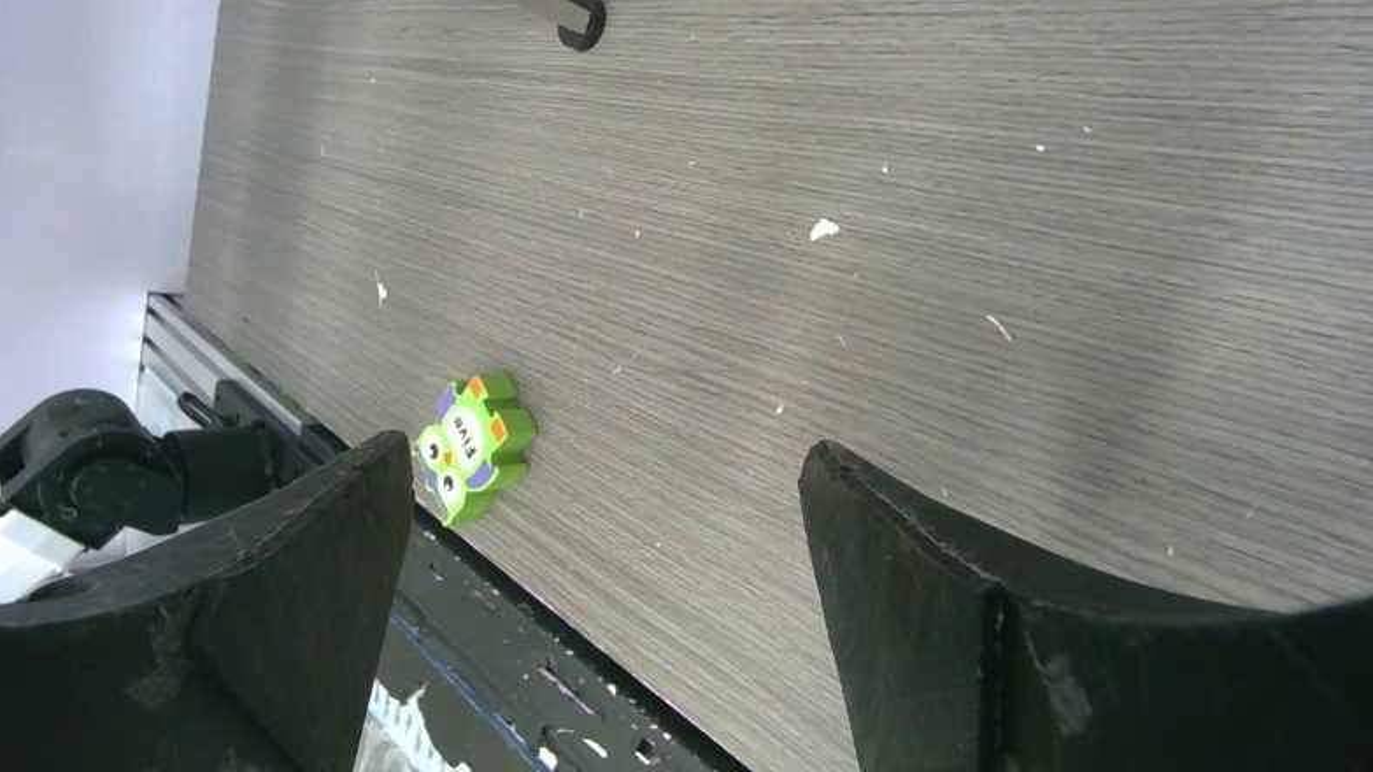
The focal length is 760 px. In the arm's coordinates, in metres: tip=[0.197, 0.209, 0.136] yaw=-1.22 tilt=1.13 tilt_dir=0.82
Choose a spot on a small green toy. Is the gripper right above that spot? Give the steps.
Small green toy: at (477, 437)
Spot straight below the gripper: (877, 436)
Offset right in the picture ≈ -0.182 m
Offset up in the picture ≈ -0.006 m
Picture right, in the arm's axes = (cos(yaw), sin(yaw)) = (cos(-1.22), sin(-1.22)) = (0.344, -0.939)
Picture up, in the arm's axes = (-sin(yaw), cos(yaw)) = (0.939, 0.344)
Move = offset right · picture right + offset up · picture up = -0.182 · (0.344, -0.939) + (-0.006) · (0.939, 0.344) = (-0.068, 0.169) m
Target = tip + move = (0.197, 0.209) + (-0.068, 0.169) = (0.129, 0.378) m
Distance to move = √((-0.068)² + 0.169²) = 0.182 m
Lined up (within 0.02 m)? 0.182 ≥ 0.02, so no
